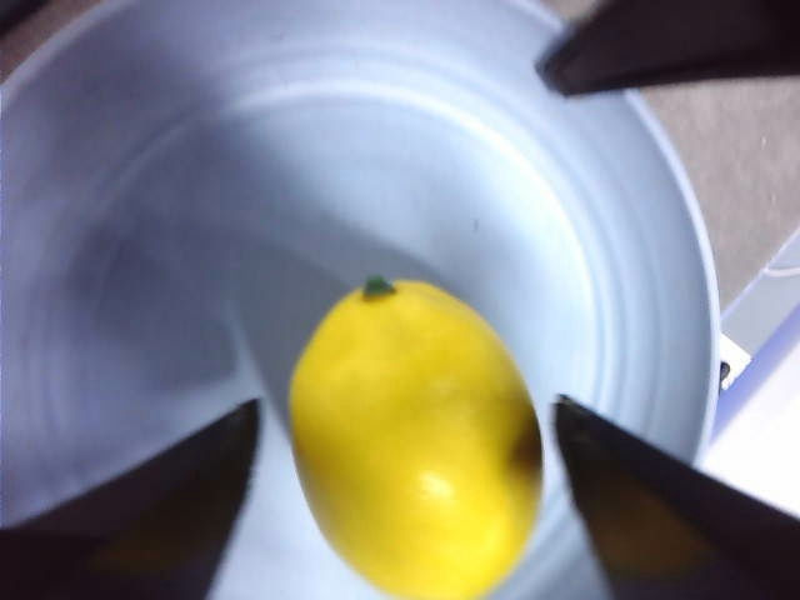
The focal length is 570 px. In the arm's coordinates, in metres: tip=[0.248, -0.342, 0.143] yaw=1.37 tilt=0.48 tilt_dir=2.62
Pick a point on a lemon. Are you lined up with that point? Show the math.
Lemon: at (420, 438)
Going straight down, the gripper lands at: (409, 415)
Error right in the image ≈ -0.001 m
Error up in the image ≈ -0.002 m
Image right, in the arm's axes = (cos(yaw), sin(yaw)) = (cos(1.37), sin(1.37)) = (0.199, 0.980)
Image up, in the arm's axes = (-sin(yaw), cos(yaw)) = (-0.980, 0.199)
Move = error right · image right + error up · image up = -0.001 · (0.199, 0.980) + (-0.002) · (-0.980, 0.199) = (0.002, -0.001) m
Target = tip + move = (0.248, -0.342) + (0.002, -0.001) = (0.250, -0.343) m
Length of the move = √(0.002² + (-0.001)²) = 0.002 m
Lined up (within 0.02 m)? 0.002 < 0.02, so yes
